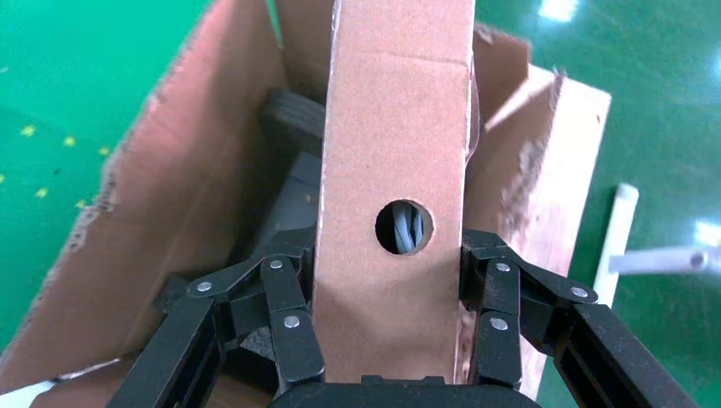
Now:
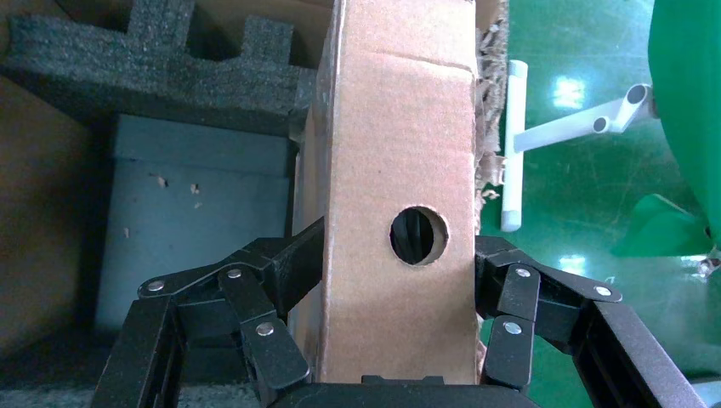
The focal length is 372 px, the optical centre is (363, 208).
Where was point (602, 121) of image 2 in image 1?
[699, 257]
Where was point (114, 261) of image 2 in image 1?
[264, 242]
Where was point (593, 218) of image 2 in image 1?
[697, 372]
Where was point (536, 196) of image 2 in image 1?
[628, 325]
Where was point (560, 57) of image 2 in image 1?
[679, 193]
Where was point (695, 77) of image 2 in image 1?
out of view
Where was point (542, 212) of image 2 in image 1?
hidden
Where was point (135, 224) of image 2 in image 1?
[285, 222]
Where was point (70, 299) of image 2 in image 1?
[231, 257]
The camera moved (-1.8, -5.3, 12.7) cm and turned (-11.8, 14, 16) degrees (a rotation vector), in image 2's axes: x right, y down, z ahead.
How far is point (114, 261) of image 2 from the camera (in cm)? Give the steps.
Same point in image 1: (264, 242)
Lens distortion: small
Without the rotation = (264, 242) rotated by (11.8, -14, -16) degrees = (163, 207)
Disparity in y = 207 - 261 = -54 px
Pixels from centre = 207 - 208 = -1 px
Depth = (focal length * move down - pixels from centre * move ahead) / disparity = (372 * (-5.3) - (-1) * 12.7) / (-54) = (-1971.6 - (-12.7)) / (-54) = -1958.9 / (-54) = 36.3 cm
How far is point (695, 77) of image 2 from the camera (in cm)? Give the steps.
Same point in image 1: out of view, so can't triangulate
Estimated depth ≈ 54.5 cm
